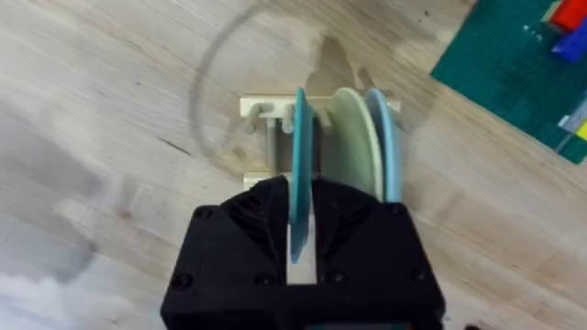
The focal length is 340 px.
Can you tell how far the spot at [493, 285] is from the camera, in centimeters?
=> It's about 34.0 centimeters away.
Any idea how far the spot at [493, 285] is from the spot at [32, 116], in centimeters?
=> Somewhere around 45.3 centimeters.
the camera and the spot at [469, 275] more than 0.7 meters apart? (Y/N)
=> N
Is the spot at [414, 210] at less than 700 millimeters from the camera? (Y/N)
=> Y
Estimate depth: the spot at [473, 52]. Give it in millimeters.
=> Somewhere near 261 millimeters.
